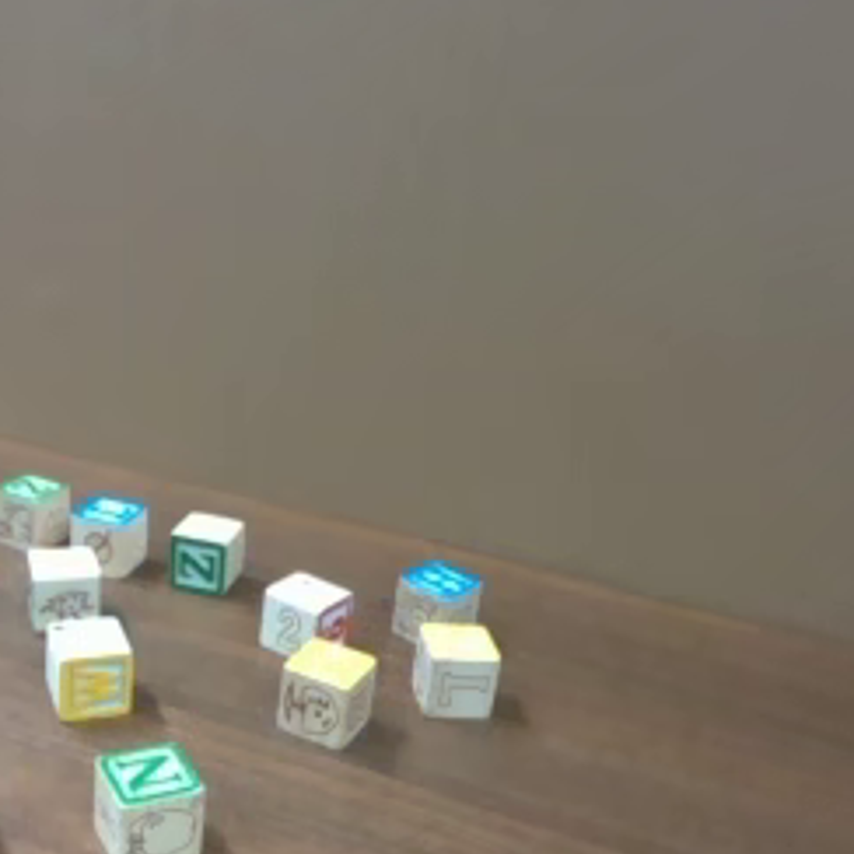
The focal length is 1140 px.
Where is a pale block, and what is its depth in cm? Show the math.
Location: (152, 796)
Endpoints: (94, 819), (204, 799)
Span in pixels = sqrt((204 - 94)**2 + (819 - 799)**2) = 112 px
Actual span ~ 3.8 cm
Distance = focal length * actual span / span in pixels = 1140 * 3.8 / 112 = 38.7 cm
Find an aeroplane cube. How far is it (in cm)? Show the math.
Location: (89, 652)
Endpoints: (89, 621), (89, 719)
Span in pixels = 719 - 621 = 98 px
Actual span ~ 3.9 cm
Distance = focal length * actual span / span in pixels = 1140 * 3.9 / 98 = 45.4 cm
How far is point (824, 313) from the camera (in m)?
0.540
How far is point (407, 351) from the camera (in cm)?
62.7
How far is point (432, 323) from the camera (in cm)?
61.6
